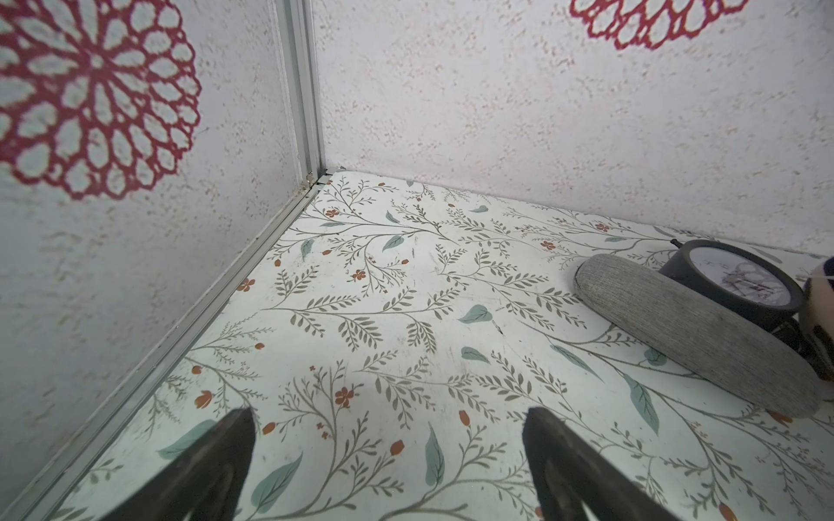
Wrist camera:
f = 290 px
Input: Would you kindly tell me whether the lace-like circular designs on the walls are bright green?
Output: The lace-like circular designs on the walls are actually red, not green.
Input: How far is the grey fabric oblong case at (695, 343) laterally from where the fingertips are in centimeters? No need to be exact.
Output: right: 23 centimetres
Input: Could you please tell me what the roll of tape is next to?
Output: The roll of tape is next to a long grey fabric object with rounded ends.
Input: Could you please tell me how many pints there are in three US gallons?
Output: There are 24 US pints in three US gallons.
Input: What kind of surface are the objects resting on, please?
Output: A white surface with a leafy floral print
